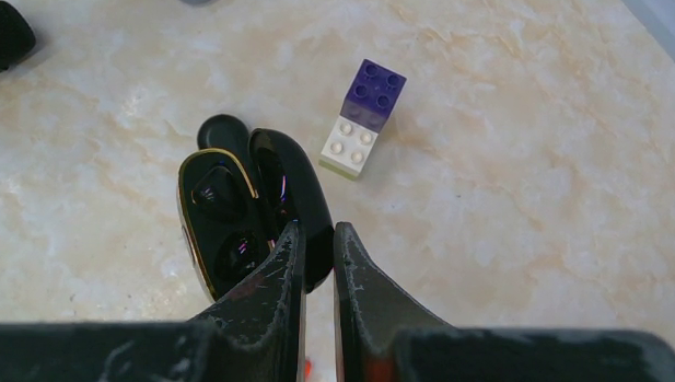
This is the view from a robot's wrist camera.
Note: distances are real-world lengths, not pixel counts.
how far away is the spot at (x=76, y=277) from the spot at (x=449, y=352) 37.6 centimeters
Distance of the spot at (x=22, y=113) from the lens? 36.0 centimeters
Guess how far the spot at (x=485, y=203) is from the lens. 38.6 centimeters
What is the distance between the camera and the spot at (x=449, y=352)? 3.3 centimeters
In three-dimensional space, how far apart are the spot at (x=485, y=203) and the spot at (x=22, y=113)? 37.2 centimeters
